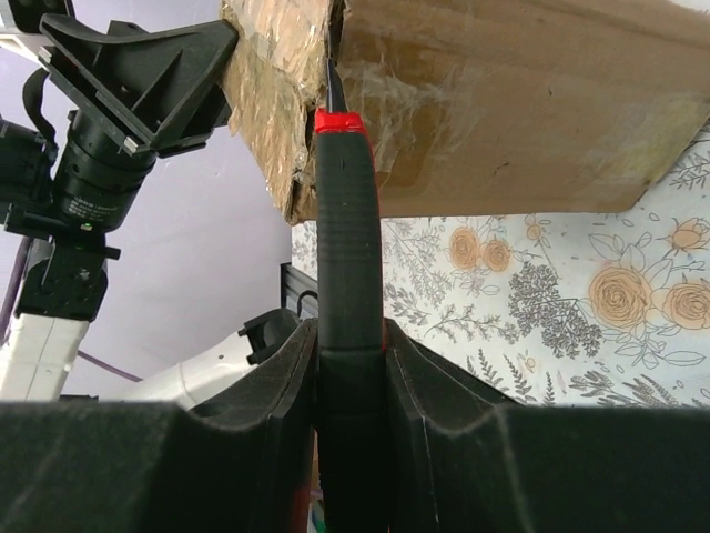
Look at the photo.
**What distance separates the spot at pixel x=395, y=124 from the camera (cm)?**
16.5 centimetres

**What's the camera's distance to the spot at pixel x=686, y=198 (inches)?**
9.4 inches

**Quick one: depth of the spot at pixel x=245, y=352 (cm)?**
51.4 centimetres

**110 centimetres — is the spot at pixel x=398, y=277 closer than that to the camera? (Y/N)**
Y

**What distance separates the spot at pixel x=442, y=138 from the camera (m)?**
0.180 metres

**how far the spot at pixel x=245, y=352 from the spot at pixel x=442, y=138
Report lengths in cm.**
40.2 centimetres

